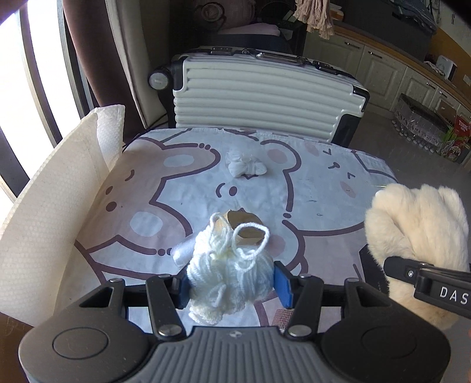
Input: With pixel x growing to the right, is the x of the plush toy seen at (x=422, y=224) minus the x of the white yarn ball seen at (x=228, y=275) positive or negative?
Output: Positive.
Input: Which would use up more space in a suitcase: the ribbed suitcase seen at (x=221, y=87) or the white yarn ball?
Output: The ribbed suitcase.
Input: Which of the white yarn ball or the ribbed suitcase seen at (x=221, y=87) would leave less free room in a box after being packed?
Output: The ribbed suitcase.
Input: Looking from the camera, should the label 'the white yarn ball is on the left of the plush toy' be rejected?
Output: No.
